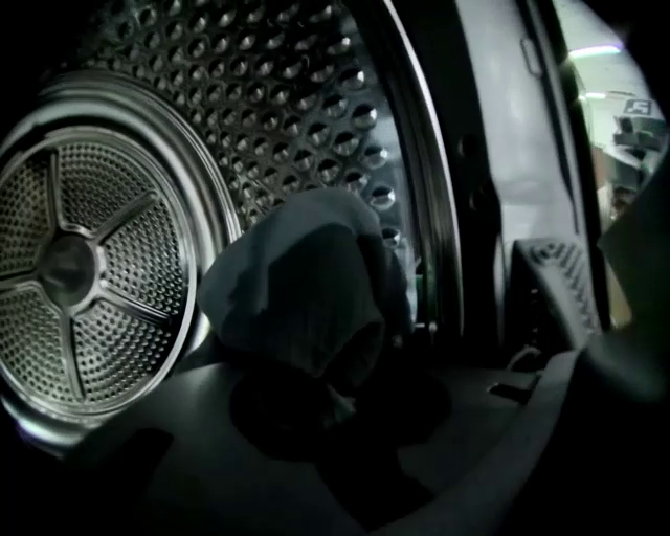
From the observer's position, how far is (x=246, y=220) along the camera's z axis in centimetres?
26.1

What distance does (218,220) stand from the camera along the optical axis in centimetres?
24.5

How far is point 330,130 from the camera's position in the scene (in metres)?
0.148

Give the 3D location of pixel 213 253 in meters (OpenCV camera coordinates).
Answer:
(-0.226, -0.023, 0.246)

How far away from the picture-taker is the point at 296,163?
7.22 inches

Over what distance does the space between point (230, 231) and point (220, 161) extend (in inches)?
5.15

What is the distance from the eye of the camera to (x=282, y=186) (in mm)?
207

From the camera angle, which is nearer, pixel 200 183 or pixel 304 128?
pixel 304 128

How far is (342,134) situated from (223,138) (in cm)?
20.7

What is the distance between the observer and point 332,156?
0.545 feet

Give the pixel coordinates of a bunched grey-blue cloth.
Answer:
(305, 277)

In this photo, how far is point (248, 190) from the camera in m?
0.228

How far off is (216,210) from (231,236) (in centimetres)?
5.5

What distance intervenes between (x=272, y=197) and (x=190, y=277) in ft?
0.707

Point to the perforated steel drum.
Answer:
(267,89)

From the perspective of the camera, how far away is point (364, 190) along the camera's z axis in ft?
0.580

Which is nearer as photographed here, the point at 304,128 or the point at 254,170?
the point at 304,128

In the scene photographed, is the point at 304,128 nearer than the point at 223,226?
Yes

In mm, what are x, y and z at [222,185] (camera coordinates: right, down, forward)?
(-206, -146, 231)
